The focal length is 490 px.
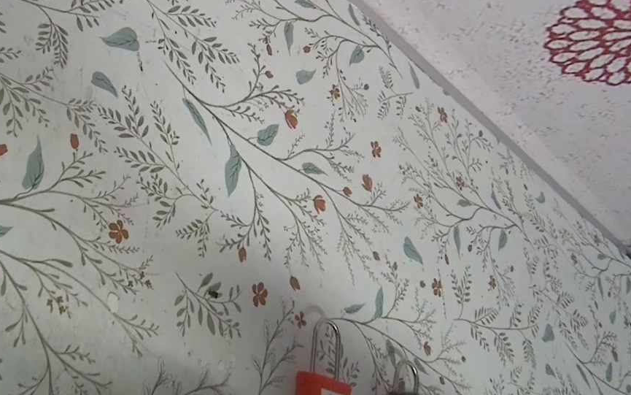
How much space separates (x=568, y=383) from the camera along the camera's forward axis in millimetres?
732

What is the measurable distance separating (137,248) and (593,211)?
2.558 feet

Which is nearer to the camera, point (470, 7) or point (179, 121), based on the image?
point (179, 121)

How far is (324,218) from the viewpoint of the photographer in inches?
18.32

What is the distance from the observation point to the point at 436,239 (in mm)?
590

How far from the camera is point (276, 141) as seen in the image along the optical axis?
1.426 feet

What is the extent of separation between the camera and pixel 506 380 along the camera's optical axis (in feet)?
2.081

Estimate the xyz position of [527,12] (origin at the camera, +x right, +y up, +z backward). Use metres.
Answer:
(0.219, 0.196, -0.634)

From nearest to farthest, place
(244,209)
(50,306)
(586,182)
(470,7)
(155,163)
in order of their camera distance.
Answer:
1. (50,306)
2. (155,163)
3. (244,209)
4. (470,7)
5. (586,182)

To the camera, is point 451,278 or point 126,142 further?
point 451,278

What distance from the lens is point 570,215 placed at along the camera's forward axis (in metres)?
0.853

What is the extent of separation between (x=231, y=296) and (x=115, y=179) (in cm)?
12.1

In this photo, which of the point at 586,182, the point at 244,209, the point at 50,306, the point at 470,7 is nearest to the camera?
the point at 50,306

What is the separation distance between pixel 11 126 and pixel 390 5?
1.581 ft

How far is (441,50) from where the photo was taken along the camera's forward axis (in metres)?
0.686

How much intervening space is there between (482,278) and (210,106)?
387mm

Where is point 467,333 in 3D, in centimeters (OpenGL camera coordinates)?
(13.9, -12.5, -59.7)

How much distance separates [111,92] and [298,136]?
187 mm

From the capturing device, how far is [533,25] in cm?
64.8

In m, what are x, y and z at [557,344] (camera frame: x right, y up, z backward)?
(0.263, -0.156, -0.734)

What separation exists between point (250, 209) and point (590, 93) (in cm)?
52.1

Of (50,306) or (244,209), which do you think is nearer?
(50,306)

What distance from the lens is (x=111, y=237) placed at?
30.3 centimetres
